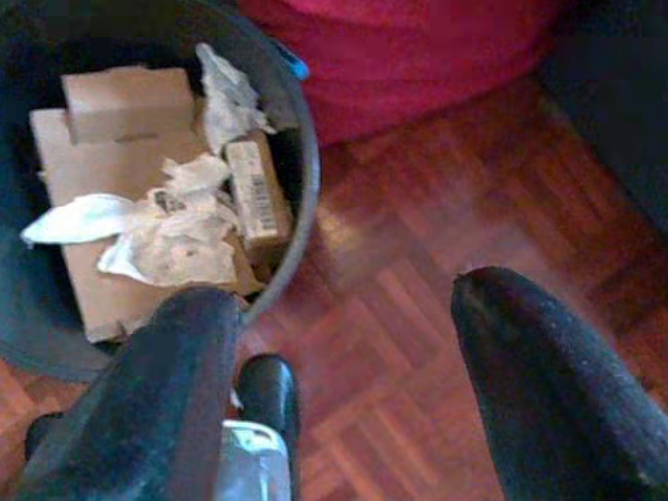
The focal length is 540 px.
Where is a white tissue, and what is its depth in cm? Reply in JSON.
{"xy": [231, 114], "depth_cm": 48.1}
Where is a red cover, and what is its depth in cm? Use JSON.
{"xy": [402, 37], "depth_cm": 47.5}
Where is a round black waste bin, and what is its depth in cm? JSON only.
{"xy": [84, 21], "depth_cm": 43.0}
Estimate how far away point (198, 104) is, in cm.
48.7
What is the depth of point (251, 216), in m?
0.479
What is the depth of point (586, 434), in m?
0.060
